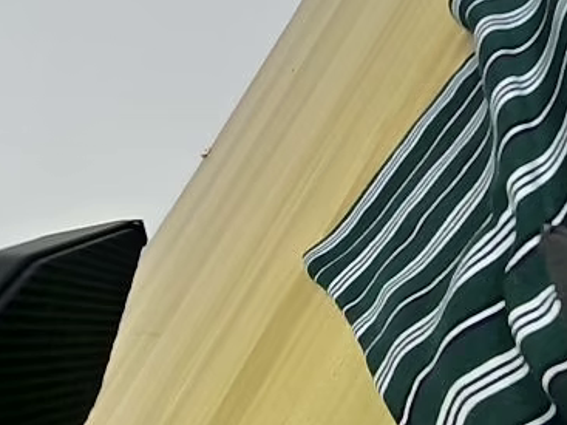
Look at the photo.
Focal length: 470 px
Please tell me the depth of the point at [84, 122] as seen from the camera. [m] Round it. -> Around 0.64 metres.
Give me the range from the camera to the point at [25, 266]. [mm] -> About 66 millimetres from the camera.
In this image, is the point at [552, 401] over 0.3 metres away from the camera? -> No.
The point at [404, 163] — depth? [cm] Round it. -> 26 centimetres.
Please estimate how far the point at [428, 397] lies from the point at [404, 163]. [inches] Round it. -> It's about 5 inches.
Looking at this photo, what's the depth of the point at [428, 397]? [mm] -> Close to 164 millimetres.
